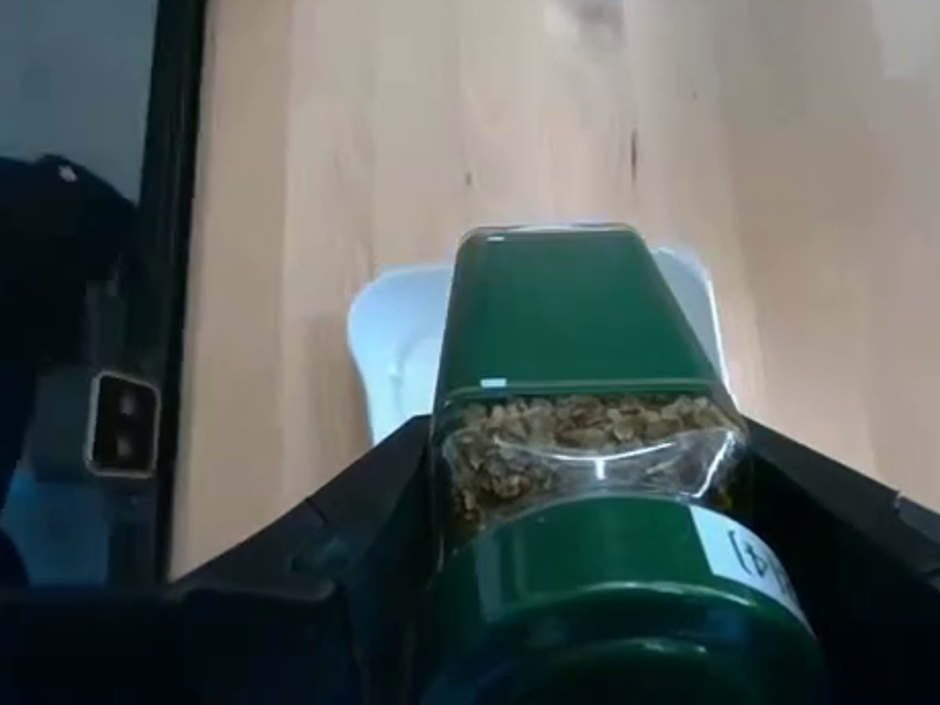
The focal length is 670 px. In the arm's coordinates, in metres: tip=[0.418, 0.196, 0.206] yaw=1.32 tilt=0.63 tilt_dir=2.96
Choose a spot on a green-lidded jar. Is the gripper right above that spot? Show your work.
Green-lidded jar: pixel (587, 424)
Spot straight below the gripper: (576, 449)
Gap right in the picture ≈ 0.001 m
Gap up in the picture ≈ 0.000 m
Picture right, in the arm's axes = (cos(yaw), sin(yaw)) = (cos(1.32), sin(1.32)) = (0.248, 0.969)
Picture up, in the arm's axes = (-sin(yaw), cos(yaw)) = (-0.969, 0.248)
Move = gap right · picture right + gap up · picture up = 0.001 · (0.248, 0.969) + 0.000 · (-0.969, 0.248) = (0.000, 0.001) m
Target = tip + move = (0.418, 0.196) + (0.000, 0.001) = (0.418, 0.197) m
Length of the move = √(0.000² + 0.001²) = 0.001 m
Lined up (within 0.02 m)? 0.001 < 0.02, so yes
